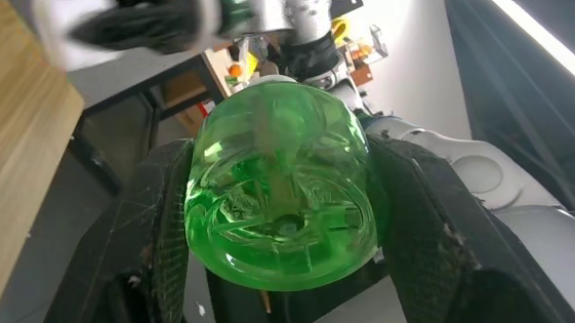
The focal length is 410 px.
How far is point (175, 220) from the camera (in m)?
0.08
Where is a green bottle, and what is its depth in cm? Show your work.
Position in the image: (280, 218)
Edges: (266, 82), (287, 290)
Size in pixels = sqrt((287 - 266)**2 + (290 - 82)**2) = 209 px
Actual size ~ 4.9 cm
Distance = focal length * actual size / size in pixels = 410 * 4.9 / 209 = 9.6 cm
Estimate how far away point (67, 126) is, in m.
0.51
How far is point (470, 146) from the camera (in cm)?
30.3
